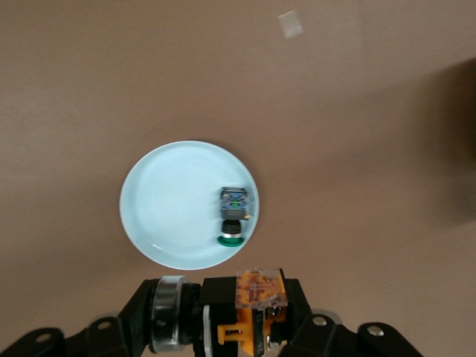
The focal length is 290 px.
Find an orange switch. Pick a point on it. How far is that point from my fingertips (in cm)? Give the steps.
Where the fingertips would meet: at (222, 290), depth ≈ 16.4 cm
Orange switch: at (259, 297), depth ≈ 12.7 cm
Ahead = object depth - fingertip depth = 12.7 - 16.4 = -3.7 cm
Right of the fingertips ≈ 1.9 cm
Down from the fingertips ≈ -1.1 cm
Distance = √(ahead² + right² + down²) = √((-3.7)² + 1.9² + (-1.1)²) = 4.3 cm
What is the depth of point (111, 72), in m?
0.36
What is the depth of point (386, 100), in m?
0.41
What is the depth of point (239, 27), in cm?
36.0
